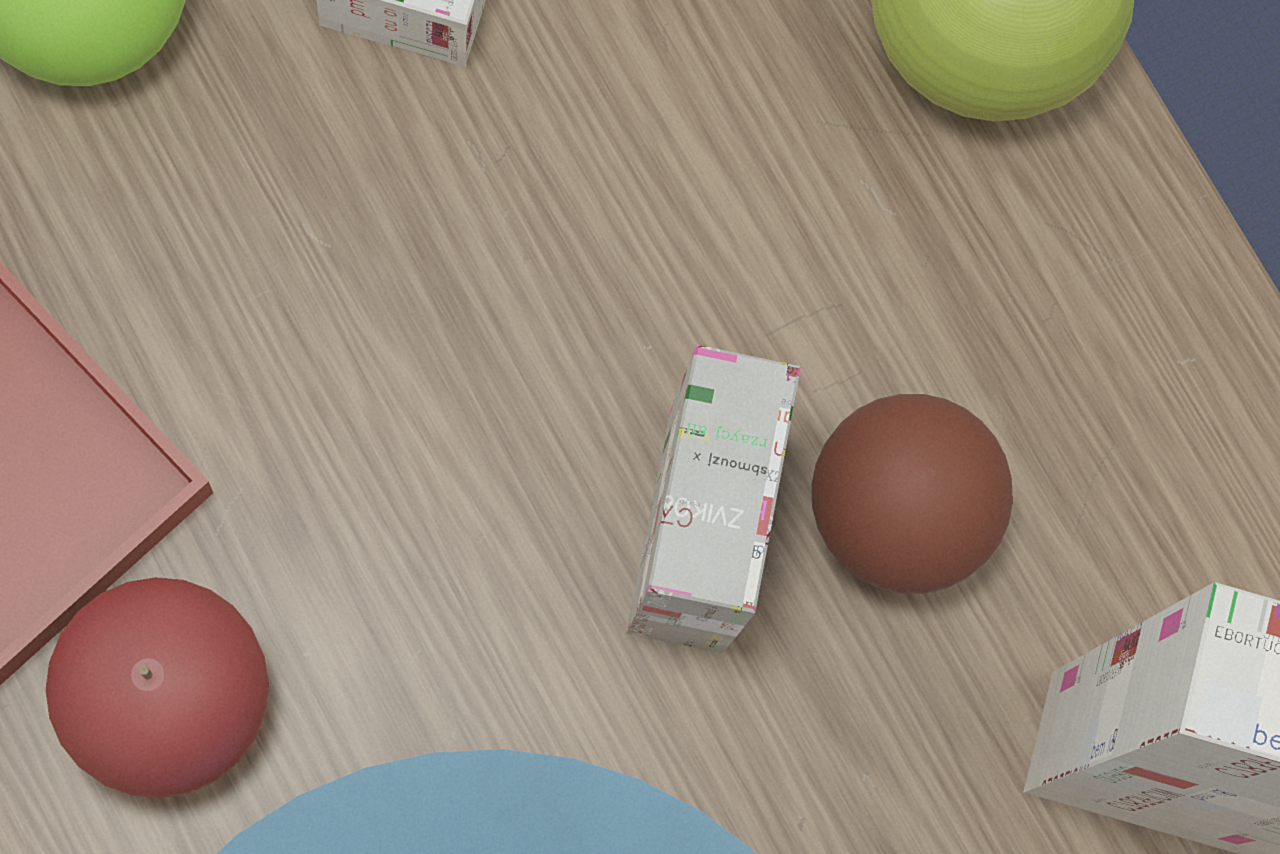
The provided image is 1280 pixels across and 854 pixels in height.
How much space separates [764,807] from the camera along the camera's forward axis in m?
0.762

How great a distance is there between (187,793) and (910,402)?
0.740 ft

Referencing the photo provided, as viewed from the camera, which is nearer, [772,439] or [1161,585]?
[772,439]

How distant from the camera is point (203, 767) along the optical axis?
712mm

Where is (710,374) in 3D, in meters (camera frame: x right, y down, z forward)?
(0.019, -0.014, 0.705)

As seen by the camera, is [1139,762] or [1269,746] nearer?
[1269,746]

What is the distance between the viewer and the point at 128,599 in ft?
2.342

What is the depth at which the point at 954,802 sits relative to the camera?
0.766m

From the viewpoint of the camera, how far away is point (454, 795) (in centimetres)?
73.9

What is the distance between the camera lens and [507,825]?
2.431ft

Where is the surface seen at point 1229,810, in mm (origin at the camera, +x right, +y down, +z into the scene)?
(153, 100, 696)

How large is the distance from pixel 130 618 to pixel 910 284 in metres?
0.252

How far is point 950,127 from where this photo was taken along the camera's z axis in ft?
2.658

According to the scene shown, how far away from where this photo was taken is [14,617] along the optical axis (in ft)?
2.474

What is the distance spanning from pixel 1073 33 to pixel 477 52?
7.02 inches

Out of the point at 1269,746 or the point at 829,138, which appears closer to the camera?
the point at 1269,746

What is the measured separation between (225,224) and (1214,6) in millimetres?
1154

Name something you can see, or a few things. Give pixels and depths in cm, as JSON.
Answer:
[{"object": "box", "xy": [714, 500], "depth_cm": 69.8}]
